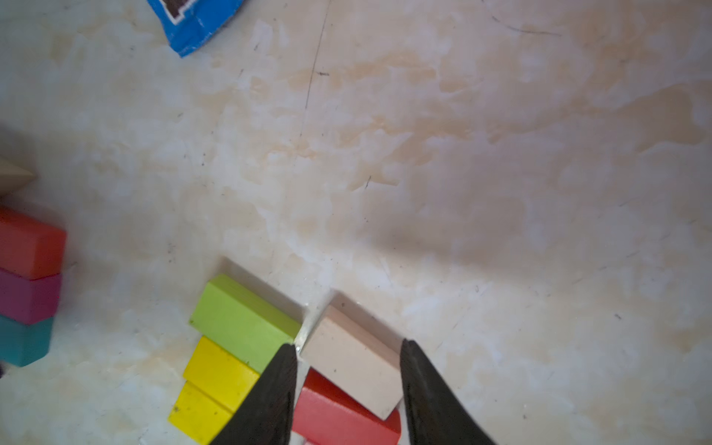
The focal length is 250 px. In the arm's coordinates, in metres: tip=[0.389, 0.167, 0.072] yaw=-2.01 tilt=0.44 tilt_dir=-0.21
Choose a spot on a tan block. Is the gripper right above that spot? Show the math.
Tan block: at (342, 351)
Going straight down, the gripper lands at: (359, 299)
Gap right in the image ~ -0.009 m
Gap up in the image ~ -0.024 m
Image right, in the arm's axes = (cos(yaw), sin(yaw)) = (cos(-2.01), sin(-2.01)) = (-0.425, -0.905)
Image up, in the arm's axes = (-sin(yaw), cos(yaw)) = (0.905, -0.425)
Move = gap right * image right + gap up * image up = -0.009 * (-0.425, -0.905) + (-0.024) * (0.905, -0.425) = (-0.018, 0.018) m
Target = tip + move = (0.389, 0.167) + (-0.018, 0.018) = (0.371, 0.185) m
Distance to move = sqrt((-0.018)**2 + 0.018**2) = 0.025 m
Lined up (within 0.02 m)? 0.025 >= 0.02, so no
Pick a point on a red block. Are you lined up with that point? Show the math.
Red block: at (332, 421)
Going straight down, the gripper lands at: (359, 299)
Gap right in the image ~ -0.015 m
Gap up in the image ~ -0.063 m
Image right, in the arm's axes = (cos(yaw), sin(yaw)) = (cos(-2.01), sin(-2.01)) = (-0.425, -0.905)
Image up, in the arm's axes = (-sin(yaw), cos(yaw)) = (0.905, -0.425)
Move = gap right * image right + gap up * image up = -0.015 * (-0.425, -0.905) + (-0.063) * (0.905, -0.425) = (-0.051, 0.040) m
Target = tip + move = (0.389, 0.167) + (-0.051, 0.040) = (0.338, 0.207) m
Distance to move = sqrt((-0.051)**2 + 0.040**2) = 0.065 m
Lined up (within 0.02 m)? 0.065 >= 0.02, so no
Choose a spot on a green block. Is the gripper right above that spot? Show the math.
Green block: at (233, 317)
Going straight down, the gripper lands at: (359, 299)
Gap right in the image ~ -0.073 m
Gap up in the image ~ -0.008 m
Image right, in the arm's axes = (cos(yaw), sin(yaw)) = (cos(-2.01), sin(-2.01)) = (-0.425, -0.905)
Image up, in the arm's axes = (-sin(yaw), cos(yaw)) = (0.905, -0.425)
Move = gap right * image right + gap up * image up = -0.073 * (-0.425, -0.905) + (-0.008) * (0.905, -0.425) = (0.024, 0.069) m
Target = tip + move = (0.389, 0.167) + (0.024, 0.069) = (0.413, 0.236) m
Distance to move = sqrt(0.024**2 + 0.069**2) = 0.073 m
Lined up (within 0.02 m)? 0.073 >= 0.02, so no
